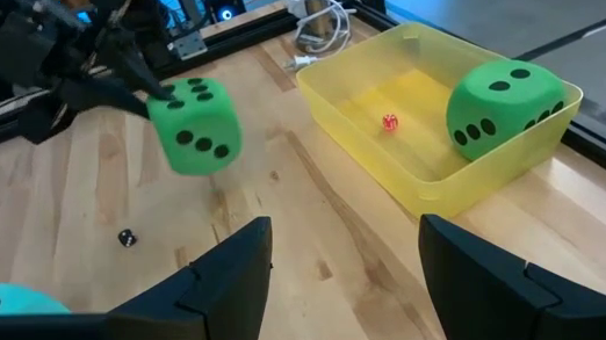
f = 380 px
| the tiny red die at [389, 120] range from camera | 45 cm |
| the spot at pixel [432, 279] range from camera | 10 cm |
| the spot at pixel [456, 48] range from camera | 46 cm |
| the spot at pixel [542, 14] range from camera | 228 cm |
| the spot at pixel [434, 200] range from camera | 31 cm |
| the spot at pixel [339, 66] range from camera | 49 cm |
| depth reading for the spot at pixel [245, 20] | 80 cm |
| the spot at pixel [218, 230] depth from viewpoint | 40 cm |
